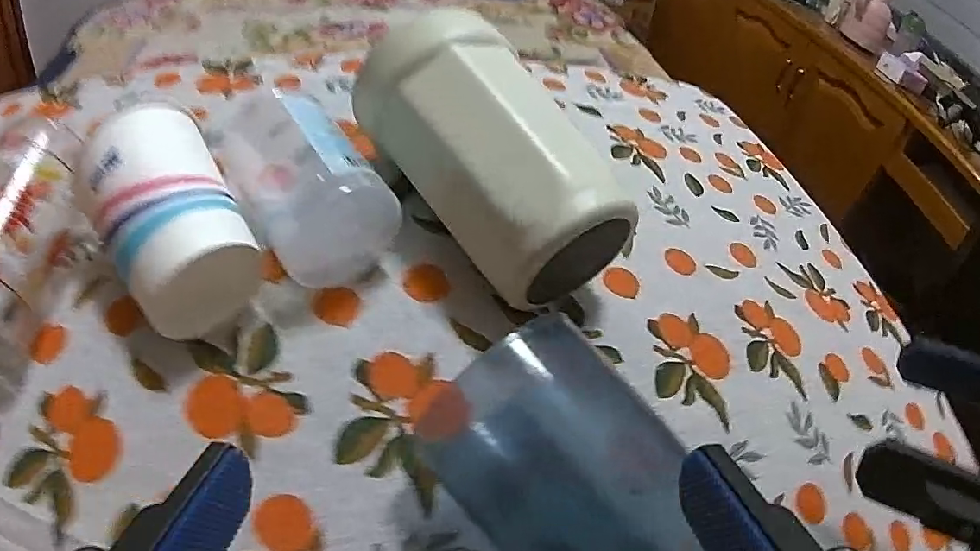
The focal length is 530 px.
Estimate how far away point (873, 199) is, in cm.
111.0
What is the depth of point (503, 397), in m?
0.138
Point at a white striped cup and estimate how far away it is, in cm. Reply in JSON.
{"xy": [169, 217], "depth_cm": 16.7}
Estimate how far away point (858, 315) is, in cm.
29.7
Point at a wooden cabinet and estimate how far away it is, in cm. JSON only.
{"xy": [773, 62], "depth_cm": 130.4}
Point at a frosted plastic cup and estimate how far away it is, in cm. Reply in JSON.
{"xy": [316, 190], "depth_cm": 19.6}
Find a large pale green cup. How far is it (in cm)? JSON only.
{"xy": [498, 156], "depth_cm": 20.4}
